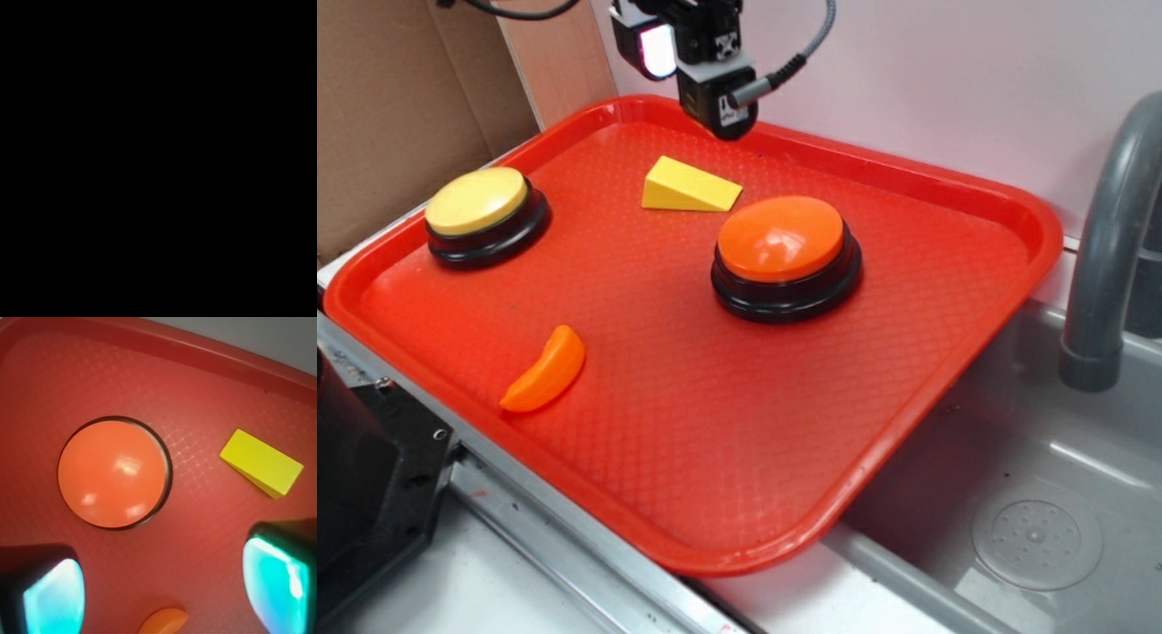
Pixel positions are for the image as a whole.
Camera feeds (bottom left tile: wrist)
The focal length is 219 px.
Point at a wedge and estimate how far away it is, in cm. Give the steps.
Position in the image: (263, 461)
Edges: (228, 441), (292, 484)
Span in pixels = √((292 - 228)² + (484 - 441)²) = 77 px
True span ≈ 6.3 cm
Distance from the camera = focal length × true span / span in pixels = 219 × 6.3 / 77 = 17.9 cm
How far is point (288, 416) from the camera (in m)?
0.194
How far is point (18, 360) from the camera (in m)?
0.166
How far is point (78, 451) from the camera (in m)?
0.144
